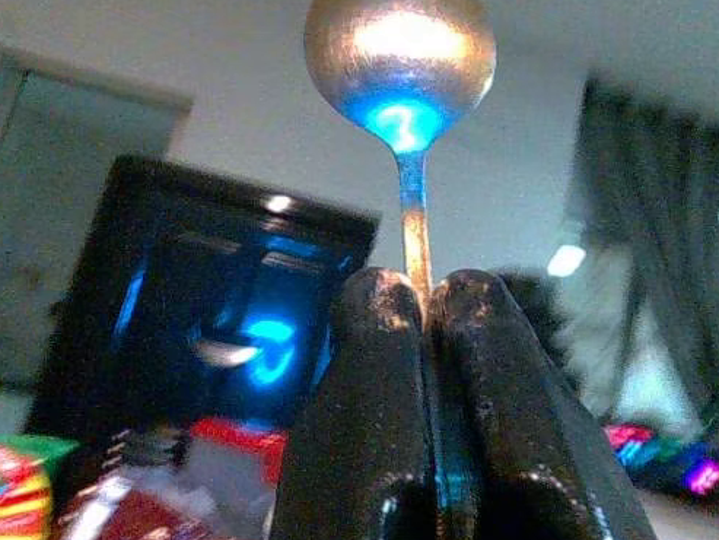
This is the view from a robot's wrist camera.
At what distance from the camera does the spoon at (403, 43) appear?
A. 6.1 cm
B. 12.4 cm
B.

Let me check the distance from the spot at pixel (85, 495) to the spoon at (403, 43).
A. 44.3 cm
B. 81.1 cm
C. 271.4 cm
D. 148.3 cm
A.

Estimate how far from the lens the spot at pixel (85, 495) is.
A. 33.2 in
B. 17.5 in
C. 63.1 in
B.

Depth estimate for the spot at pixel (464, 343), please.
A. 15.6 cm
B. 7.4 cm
B.

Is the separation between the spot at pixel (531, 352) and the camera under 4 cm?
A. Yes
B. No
B.

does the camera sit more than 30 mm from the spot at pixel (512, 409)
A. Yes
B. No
A.

